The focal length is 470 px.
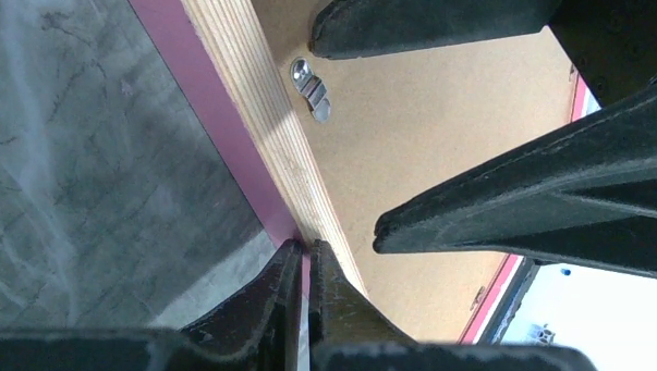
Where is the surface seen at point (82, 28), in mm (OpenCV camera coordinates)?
(-49, -31, 93)

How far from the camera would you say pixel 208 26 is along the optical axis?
92 mm

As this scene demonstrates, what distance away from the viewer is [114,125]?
4.13 inches

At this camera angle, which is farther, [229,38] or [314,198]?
[314,198]

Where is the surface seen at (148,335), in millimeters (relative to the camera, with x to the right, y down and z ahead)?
(-13, 11, 34)

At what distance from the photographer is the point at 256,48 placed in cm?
10.2

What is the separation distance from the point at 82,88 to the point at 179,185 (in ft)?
0.12

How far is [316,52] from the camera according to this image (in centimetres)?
13.2

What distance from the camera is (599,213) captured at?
10.1 cm

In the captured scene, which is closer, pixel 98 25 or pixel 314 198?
pixel 98 25

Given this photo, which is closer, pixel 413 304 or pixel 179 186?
pixel 179 186

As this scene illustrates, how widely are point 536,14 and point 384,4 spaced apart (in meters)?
0.05

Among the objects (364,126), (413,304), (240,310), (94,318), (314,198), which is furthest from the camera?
(413,304)

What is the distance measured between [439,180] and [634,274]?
0.13m

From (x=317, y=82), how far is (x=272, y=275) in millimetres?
60

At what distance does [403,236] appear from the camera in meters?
0.10

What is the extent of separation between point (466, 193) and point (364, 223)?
103 mm

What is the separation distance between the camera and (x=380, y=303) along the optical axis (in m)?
0.23

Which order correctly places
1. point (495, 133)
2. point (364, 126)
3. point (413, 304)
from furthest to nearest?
point (495, 133) > point (413, 304) > point (364, 126)

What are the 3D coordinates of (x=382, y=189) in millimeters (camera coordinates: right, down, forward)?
(22, 2, 195)

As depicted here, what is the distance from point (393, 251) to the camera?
10.1 centimetres

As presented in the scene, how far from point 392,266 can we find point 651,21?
0.471 feet

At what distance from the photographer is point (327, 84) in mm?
146
